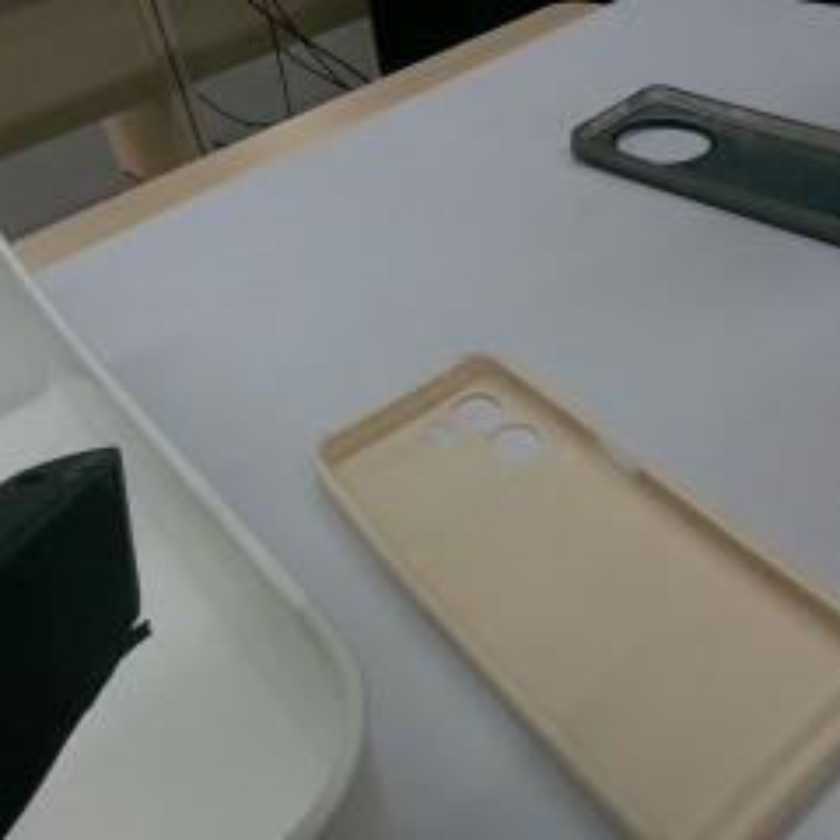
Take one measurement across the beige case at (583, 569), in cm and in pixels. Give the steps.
Physical span ≈ 16.5 cm
Opposite edges: (407, 393), (803, 789)
Apparent span = √((803 − 407)² + (789 − 393)²) = 560 px
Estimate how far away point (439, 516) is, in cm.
23.6
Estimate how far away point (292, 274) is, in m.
0.36
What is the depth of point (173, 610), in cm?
22.4
